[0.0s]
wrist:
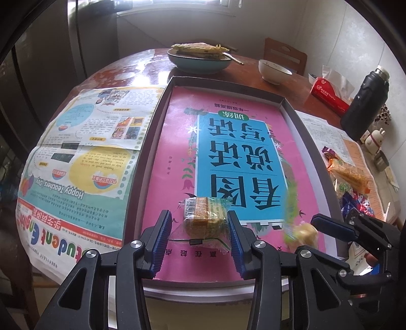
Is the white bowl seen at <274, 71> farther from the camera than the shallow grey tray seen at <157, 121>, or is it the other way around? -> white bowl
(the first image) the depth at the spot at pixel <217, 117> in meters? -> 0.228
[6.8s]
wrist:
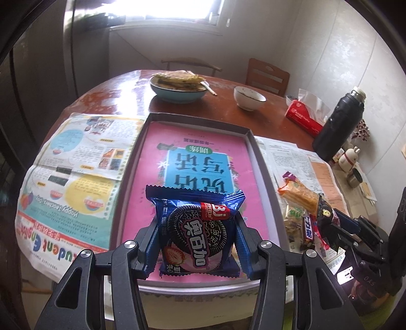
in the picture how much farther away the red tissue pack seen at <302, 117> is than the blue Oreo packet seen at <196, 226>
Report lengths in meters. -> 0.407
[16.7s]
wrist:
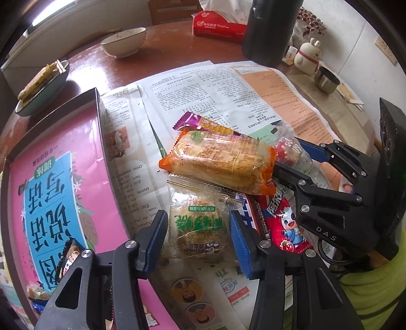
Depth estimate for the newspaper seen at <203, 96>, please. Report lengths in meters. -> 0.201
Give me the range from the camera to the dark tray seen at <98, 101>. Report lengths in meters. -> 0.141
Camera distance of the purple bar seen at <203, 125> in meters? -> 0.158
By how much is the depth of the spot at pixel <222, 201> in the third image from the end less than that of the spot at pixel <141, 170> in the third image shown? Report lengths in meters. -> 0.021
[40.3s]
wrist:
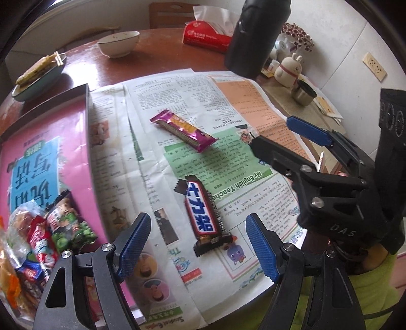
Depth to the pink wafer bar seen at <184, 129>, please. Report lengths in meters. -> 0.181
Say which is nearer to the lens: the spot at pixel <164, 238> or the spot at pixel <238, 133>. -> spot at pixel <164, 238>
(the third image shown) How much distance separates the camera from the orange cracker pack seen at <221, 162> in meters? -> 0.123
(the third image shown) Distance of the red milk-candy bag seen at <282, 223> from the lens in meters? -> 0.112
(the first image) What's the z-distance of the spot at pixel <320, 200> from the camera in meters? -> 0.162
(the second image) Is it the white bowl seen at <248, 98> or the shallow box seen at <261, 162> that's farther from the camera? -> white bowl
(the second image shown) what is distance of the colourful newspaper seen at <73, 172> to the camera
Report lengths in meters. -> 0.215
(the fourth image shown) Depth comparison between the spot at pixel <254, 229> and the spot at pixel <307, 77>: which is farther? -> spot at pixel <307, 77>
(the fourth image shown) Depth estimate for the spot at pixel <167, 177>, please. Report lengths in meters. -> 0.172
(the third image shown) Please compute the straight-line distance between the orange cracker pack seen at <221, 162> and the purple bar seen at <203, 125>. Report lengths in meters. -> 0.056
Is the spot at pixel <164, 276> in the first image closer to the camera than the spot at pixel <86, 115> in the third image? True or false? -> True.
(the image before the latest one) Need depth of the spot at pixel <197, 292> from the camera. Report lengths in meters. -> 0.111
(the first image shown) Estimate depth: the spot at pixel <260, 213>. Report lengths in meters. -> 0.152
